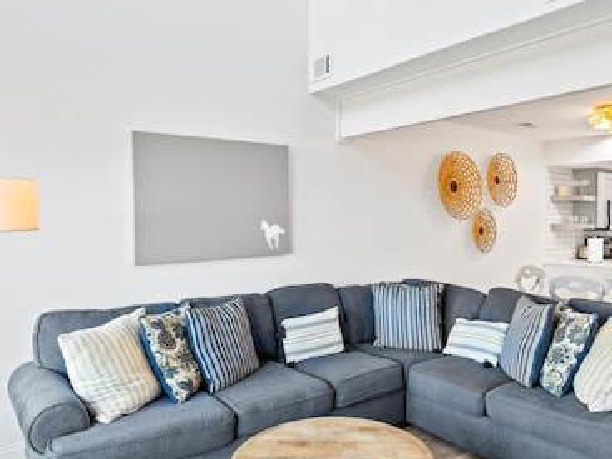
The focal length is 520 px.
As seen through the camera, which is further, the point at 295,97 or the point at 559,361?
the point at 295,97

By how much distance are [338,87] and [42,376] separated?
8.87ft

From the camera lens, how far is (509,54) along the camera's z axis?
294 cm

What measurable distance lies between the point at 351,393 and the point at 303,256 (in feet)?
4.60

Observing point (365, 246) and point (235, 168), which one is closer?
point (235, 168)

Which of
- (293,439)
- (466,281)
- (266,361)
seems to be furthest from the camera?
(466,281)

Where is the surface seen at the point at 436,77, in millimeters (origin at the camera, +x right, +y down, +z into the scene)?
(888, -1026, 3441)

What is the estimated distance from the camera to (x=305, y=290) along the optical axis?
12.5ft

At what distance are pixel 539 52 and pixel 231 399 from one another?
2526 millimetres

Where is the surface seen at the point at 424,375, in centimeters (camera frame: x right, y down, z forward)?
(76, 92, 320)

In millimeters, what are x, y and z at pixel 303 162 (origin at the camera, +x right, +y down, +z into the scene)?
(-9, -541, 4185)

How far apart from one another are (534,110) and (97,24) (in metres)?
3.42

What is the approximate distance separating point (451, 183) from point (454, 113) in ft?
6.35

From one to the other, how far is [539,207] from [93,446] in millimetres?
5557

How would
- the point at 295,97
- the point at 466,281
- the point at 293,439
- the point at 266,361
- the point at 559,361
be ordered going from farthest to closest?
the point at 466,281, the point at 295,97, the point at 266,361, the point at 559,361, the point at 293,439

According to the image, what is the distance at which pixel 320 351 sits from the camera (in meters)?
3.51

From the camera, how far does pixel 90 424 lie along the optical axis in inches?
95.7

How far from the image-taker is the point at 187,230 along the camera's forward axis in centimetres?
357

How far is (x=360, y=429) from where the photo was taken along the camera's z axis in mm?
2330

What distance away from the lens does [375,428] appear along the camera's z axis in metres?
2.35

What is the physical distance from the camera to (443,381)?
306cm

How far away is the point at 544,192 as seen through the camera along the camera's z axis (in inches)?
245
